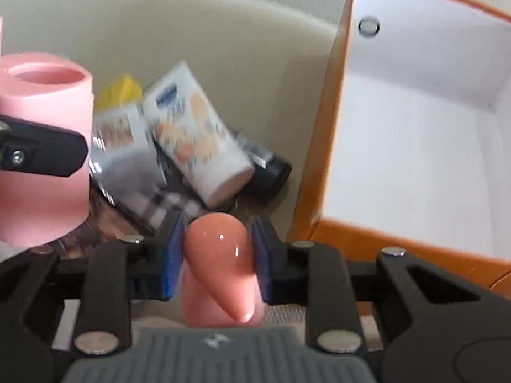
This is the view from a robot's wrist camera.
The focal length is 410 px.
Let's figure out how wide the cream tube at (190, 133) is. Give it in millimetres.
46 millimeters.
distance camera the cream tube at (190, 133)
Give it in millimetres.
295 millimeters.
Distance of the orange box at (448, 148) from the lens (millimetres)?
365 millimeters.
